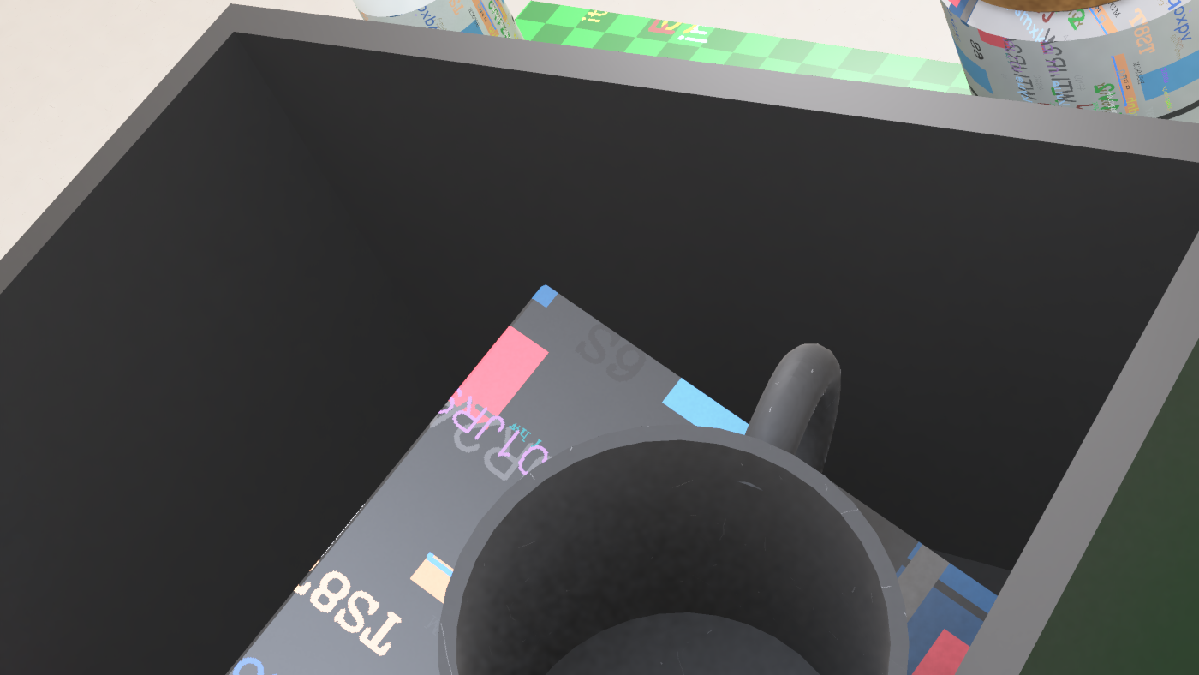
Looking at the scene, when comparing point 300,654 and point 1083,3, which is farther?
point 1083,3

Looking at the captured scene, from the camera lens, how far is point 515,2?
2.203 meters

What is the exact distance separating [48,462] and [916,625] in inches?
9.24

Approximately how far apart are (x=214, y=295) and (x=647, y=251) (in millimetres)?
124

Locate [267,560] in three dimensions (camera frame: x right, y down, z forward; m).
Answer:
(-0.096, 0.064, 0.618)

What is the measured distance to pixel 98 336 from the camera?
556mm

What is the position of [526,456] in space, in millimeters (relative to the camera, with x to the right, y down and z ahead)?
(-16, 25, 459)

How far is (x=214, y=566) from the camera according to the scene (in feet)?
1.977

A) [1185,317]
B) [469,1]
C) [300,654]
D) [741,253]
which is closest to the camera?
[1185,317]

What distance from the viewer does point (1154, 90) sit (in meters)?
0.557

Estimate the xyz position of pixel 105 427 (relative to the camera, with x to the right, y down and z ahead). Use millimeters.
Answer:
(-130, 23, 563)

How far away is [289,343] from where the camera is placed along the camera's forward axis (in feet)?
2.001

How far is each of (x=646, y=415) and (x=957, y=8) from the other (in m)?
0.174

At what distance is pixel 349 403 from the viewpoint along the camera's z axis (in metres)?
0.634

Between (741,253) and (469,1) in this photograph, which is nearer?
(741,253)

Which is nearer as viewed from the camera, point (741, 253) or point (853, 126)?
point (853, 126)

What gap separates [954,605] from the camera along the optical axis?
0.444 m

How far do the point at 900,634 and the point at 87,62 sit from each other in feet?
7.281

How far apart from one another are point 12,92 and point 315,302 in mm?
1962

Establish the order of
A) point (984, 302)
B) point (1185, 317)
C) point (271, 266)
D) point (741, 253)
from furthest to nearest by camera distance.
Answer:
point (271, 266), point (741, 253), point (984, 302), point (1185, 317)

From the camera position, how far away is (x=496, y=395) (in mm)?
464

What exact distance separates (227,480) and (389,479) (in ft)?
0.508

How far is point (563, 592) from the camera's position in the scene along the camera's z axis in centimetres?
41.2
